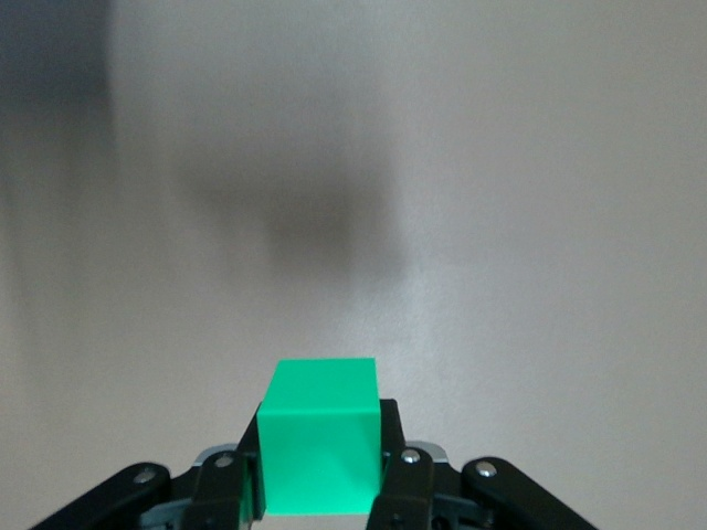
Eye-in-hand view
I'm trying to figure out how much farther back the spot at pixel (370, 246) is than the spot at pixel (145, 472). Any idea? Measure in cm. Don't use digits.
Eighteen centimetres.

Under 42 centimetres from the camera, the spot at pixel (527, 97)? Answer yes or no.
Yes.

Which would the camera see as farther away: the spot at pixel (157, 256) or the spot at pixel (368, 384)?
The spot at pixel (157, 256).

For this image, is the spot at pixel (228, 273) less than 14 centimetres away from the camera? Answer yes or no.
No.

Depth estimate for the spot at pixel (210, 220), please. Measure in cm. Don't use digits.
Twenty-nine centimetres.

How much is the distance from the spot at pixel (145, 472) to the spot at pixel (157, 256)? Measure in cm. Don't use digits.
Twenty centimetres.

